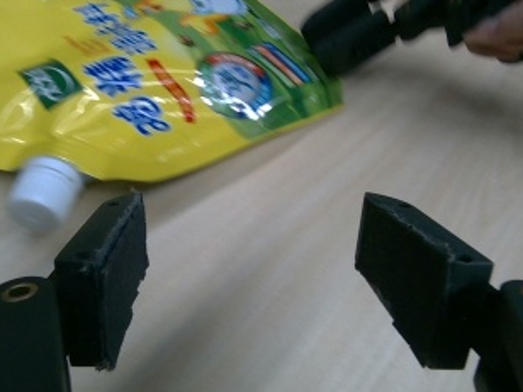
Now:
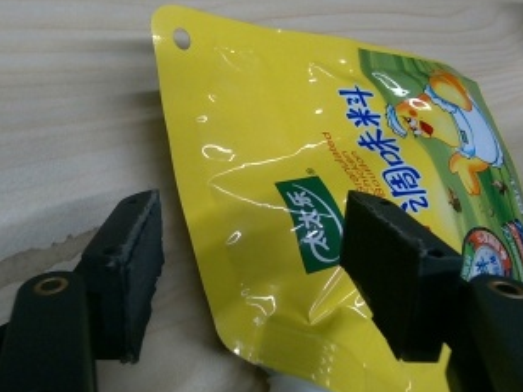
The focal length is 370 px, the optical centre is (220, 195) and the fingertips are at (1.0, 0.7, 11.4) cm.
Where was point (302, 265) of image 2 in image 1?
[39, 107]
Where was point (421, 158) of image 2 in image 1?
[150, 24]
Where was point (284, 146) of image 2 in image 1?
[25, 51]
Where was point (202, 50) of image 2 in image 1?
out of view
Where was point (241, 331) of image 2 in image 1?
out of view
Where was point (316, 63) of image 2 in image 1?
out of view
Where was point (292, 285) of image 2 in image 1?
[34, 122]
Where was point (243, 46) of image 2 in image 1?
out of view
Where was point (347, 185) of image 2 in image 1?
[79, 57]
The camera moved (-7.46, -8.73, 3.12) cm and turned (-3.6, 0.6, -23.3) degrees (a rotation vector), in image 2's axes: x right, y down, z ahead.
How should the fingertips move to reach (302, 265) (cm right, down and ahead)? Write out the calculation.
Same point in image 1: (39, 107)
Lens distortion: small
With the camera's turn undone = (39, 107) rotated by (3.6, -0.6, 23.3) degrees = (86, 15)
Shift in y = 15 − 265 = -250 px
Pixels from centre = 15 − 195 = -180 px
Depth = (focal length × move down − pixels from centre × move ahead) ÷ shift = (370 × (-8.73) − (-180) × 3.12) ÷ (-250) = (-3230.1 − (-561.6)) ÷ (-250) = -2668.5 ÷ (-250) = 10.7 cm
Right of the camera = (x − centre x) × depth ÷ focal length = (302 − 220) × 10.7 ÷ 370 = 2.4 cm
Down from the camera = (y − centre y) × depth ÷ focal length = (265 − 195) × 10.7 ÷ 370 = 2.0 cm
From the fingertips = (right, down, depth) − fingertips = (2.4, 2.0, 10.7) − (1.0, 0.7, 11.4) = (1.4, 1.3, -0.7) cm
Between the fingers? maybe
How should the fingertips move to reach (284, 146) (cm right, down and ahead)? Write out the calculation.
Same point in image 1: (25, 51)
Lens distortion: small
With the camera's turn undone = (25, 51) rotated by (3.6, -0.6, 23.3) degrees = (94, -46)
Shift in y = -46 − 146 = -192 px
Pixels from centre = -46 − 195 = -241 px
Depth = (focal length × move down − pixels from centre × move ahead) ÷ shift = (370 × (-8.73) − (-241) × 3.12) ÷ (-192) = (-3230.1 − (-751.92)) ÷ (-192) = -2478.18 ÷ (-192) = 12.9 cm
Right of the camera = (x − centre x) × depth ÷ focal length = (284 − 220) × 12.9 ÷ 370 = 2.2 cm
Down from the camera = (y − centre y) × depth ÷ focal length = (146 − 195) × 12.9 ÷ 370 = -1.7 cm
From the fingertips = (right, down, depth) − fingertips = (2.2, -1.7, 12.9) − (1.0, 0.7, 11.4) = (1.2, -2.4, 1.5) cm
Between the fingers? no
